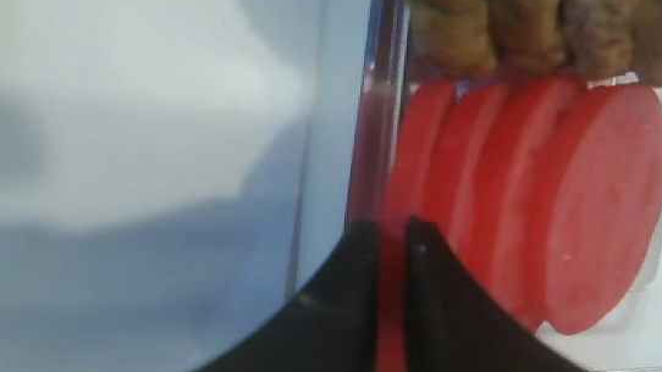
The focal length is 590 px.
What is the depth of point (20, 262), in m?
0.165
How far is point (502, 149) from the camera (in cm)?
14.4
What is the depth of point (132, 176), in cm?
16.8
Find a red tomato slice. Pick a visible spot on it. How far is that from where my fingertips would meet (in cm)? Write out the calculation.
Where the fingertips would meet: at (392, 267), depth ≈ 12.2 cm
Red tomato slice: at (601, 187), depth ≈ 17.4 cm
Ahead = object depth - fingertip depth = 17.4 - 12.2 = 5.2 cm
Right of the fingertips ≈ 6.1 cm
Down from the fingertips ≈ -1.3 cm
Straight-line distance = √(ahead² + right² + down²) = √(5.2² + 6.1² + (-1.3)²) = 8.1 cm
